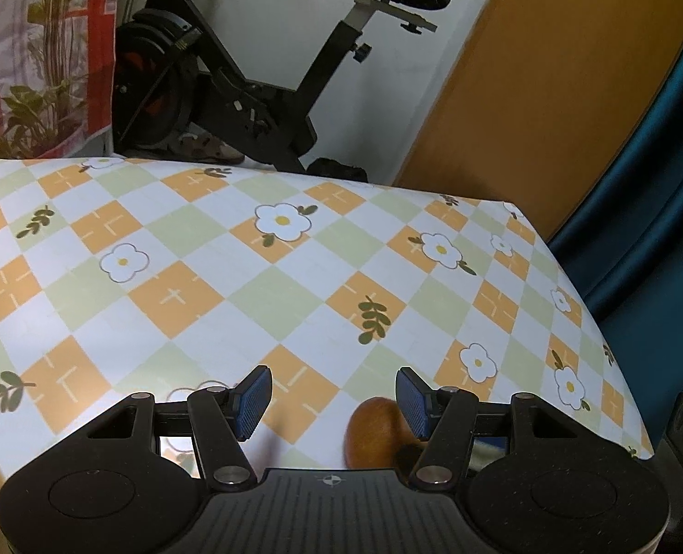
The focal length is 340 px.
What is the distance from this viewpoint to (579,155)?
17.47 inches

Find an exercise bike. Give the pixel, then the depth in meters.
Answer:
(248,97), 0.650 meters

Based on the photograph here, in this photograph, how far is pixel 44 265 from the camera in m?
0.204

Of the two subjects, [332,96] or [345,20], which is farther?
[332,96]

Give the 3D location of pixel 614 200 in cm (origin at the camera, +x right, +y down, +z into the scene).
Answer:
(47.9, -14.0, 45.4)

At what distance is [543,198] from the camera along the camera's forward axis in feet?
1.707

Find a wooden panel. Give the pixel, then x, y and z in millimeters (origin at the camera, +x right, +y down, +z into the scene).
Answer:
(547, 97), at (312, -277, 403)

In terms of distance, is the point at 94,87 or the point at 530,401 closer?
the point at 530,401

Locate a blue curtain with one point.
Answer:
(652, 211)

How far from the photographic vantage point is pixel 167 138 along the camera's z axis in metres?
0.944

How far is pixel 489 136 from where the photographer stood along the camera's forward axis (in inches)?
18.96

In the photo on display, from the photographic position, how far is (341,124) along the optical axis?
3.605 feet

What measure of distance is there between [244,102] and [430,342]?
0.641m

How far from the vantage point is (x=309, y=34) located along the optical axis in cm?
89.2

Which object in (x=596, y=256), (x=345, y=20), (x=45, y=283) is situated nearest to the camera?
(x=45, y=283)

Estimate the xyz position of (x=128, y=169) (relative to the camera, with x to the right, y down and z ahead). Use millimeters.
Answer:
(-230, -119, 309)

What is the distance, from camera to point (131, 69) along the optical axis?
76.1 centimetres

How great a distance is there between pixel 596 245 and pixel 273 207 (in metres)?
0.571

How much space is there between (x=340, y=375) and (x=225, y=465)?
7.13 inches

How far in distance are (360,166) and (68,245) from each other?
1084 mm
